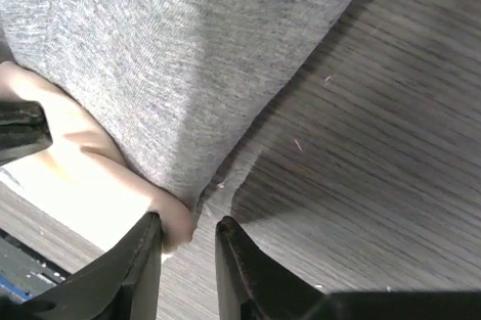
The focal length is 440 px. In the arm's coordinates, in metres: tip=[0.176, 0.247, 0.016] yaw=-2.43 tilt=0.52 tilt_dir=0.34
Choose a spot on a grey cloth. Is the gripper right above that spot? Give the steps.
Grey cloth: at (169, 13)
Going straight down, the gripper lands at: (186, 223)
Error right in the picture ≈ 0.002 m
Error up in the picture ≈ 0.074 m
Picture right, in the arm's axes = (cos(yaw), sin(yaw)) = (cos(-2.43), sin(-2.43)) = (-0.757, -0.653)
Picture up, in the arm's axes = (-sin(yaw), cos(yaw)) = (0.653, -0.757)
Move = error right · picture right + error up · picture up = 0.002 · (-0.757, -0.653) + 0.074 · (0.653, -0.757) = (0.047, -0.057) m
Target = tip + move = (0.176, 0.247) + (0.047, -0.057) = (0.223, 0.190) m
Distance to move = √(0.047² + (-0.057)²) = 0.074 m
Lined up (within 0.02 m)? 0.074 ≥ 0.02, so no
